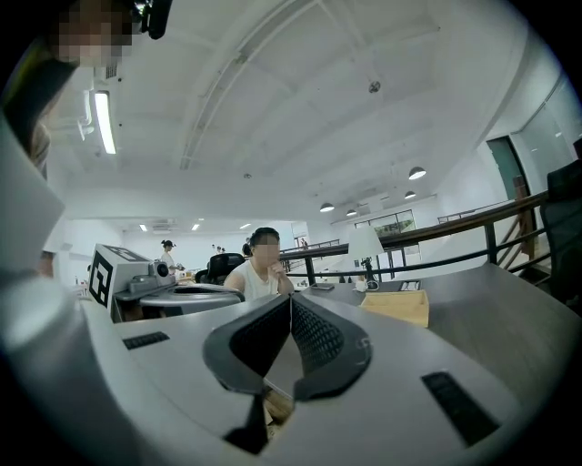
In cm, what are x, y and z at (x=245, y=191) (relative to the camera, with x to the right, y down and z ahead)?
(-148.5, -123.7, 412.2)

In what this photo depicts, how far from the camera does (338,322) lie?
0.066 m

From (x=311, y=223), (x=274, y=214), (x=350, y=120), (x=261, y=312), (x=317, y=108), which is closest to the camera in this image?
(x=261, y=312)

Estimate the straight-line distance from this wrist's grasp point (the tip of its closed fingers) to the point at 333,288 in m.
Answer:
0.870

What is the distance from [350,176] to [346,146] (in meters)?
1.498

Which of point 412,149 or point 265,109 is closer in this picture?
point 265,109

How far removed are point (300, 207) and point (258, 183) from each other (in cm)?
208.5

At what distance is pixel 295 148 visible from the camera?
3.244 metres

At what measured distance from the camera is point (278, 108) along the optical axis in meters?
2.096

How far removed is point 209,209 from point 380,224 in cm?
700.1

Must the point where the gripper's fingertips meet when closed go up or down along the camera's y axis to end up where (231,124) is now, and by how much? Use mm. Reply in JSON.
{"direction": "up", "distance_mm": 2132}

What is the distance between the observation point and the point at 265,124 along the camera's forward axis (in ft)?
7.839

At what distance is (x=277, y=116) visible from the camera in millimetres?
2281

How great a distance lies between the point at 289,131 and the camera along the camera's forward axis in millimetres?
2703

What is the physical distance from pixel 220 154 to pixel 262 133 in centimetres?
112.4

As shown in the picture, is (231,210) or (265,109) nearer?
(265,109)

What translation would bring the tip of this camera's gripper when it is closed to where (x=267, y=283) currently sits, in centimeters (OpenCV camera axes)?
(-16.9, 31.2, 80.7)

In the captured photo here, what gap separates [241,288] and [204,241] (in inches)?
205.60

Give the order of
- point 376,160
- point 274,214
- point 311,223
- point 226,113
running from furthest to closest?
point 311,223
point 274,214
point 376,160
point 226,113

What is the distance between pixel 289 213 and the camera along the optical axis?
17.895 feet

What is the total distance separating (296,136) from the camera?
2.880 metres

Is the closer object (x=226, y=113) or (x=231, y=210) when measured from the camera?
(x=226, y=113)

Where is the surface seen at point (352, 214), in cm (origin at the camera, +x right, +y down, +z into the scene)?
(277.4, -77.9, 615.8)

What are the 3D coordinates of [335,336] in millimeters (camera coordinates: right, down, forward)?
(22, 56, 61)

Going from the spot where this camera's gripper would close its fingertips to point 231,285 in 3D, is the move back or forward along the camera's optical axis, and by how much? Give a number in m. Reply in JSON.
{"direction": "forward", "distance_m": 0.609}

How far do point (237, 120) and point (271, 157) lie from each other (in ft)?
4.577

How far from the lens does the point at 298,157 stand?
3604 mm
